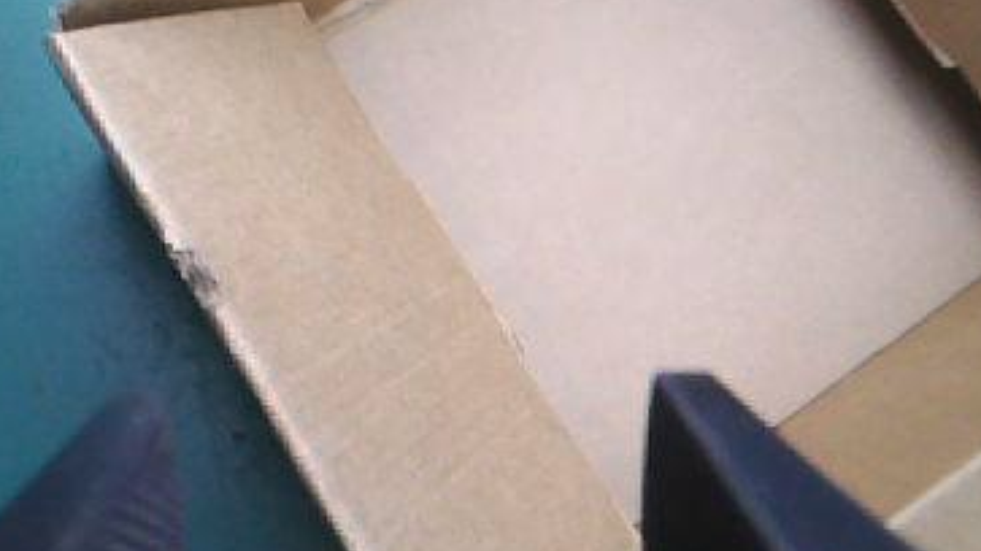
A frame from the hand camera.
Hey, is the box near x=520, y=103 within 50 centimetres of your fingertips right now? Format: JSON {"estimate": true}
